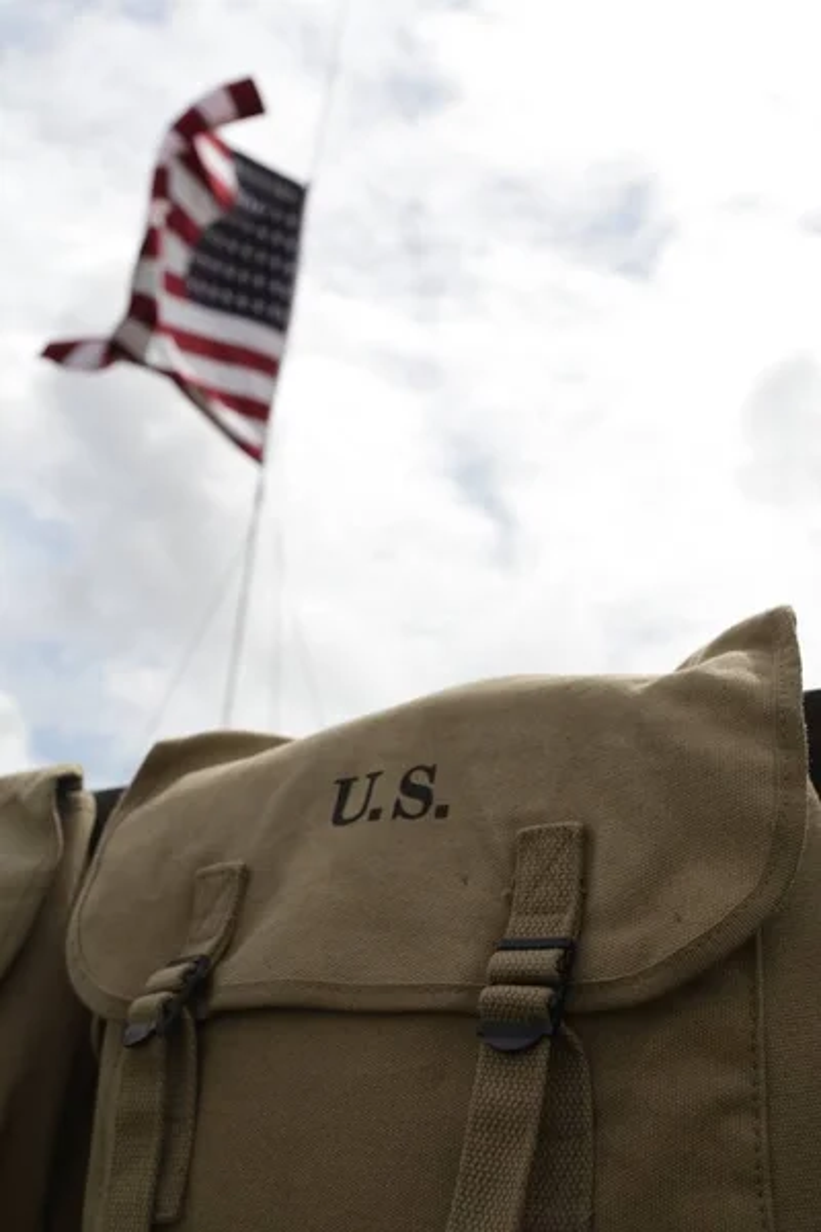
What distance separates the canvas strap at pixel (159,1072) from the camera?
86.9 cm
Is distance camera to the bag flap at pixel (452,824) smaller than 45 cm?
No
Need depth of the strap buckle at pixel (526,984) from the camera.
81.3 cm
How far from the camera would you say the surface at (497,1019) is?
81.0 cm
